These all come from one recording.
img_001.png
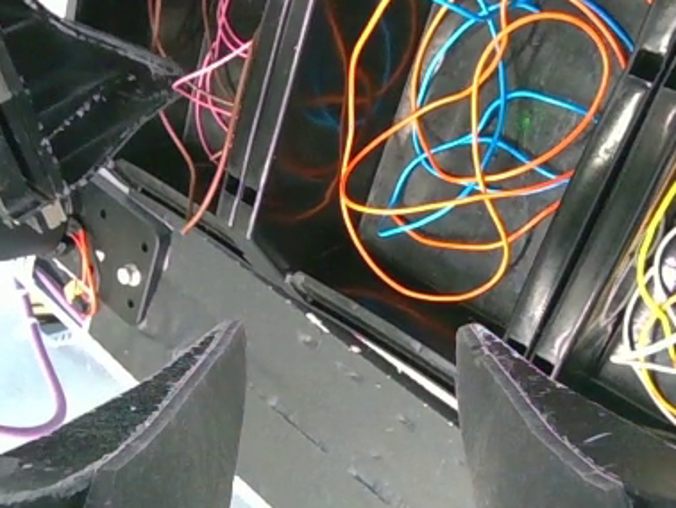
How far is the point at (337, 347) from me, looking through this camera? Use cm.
I'd estimate 35.1 cm.

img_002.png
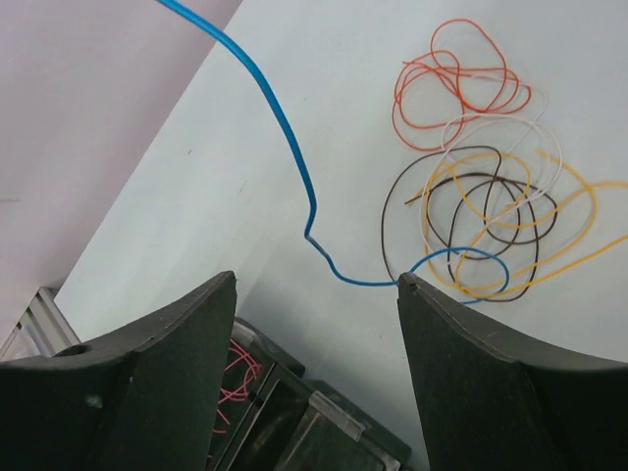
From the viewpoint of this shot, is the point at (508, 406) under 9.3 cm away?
Yes.

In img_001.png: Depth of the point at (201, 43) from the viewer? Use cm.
36.4 cm from the camera.

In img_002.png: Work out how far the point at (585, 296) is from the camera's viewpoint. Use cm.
About 29.6 cm from the camera.

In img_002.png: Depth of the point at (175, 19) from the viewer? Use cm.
That's 63.2 cm.

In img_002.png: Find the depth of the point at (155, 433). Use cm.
Roughly 7.7 cm from the viewpoint.

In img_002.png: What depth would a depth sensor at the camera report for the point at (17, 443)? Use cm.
About 4.7 cm.

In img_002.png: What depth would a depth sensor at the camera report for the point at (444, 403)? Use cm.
Estimated at 9.4 cm.

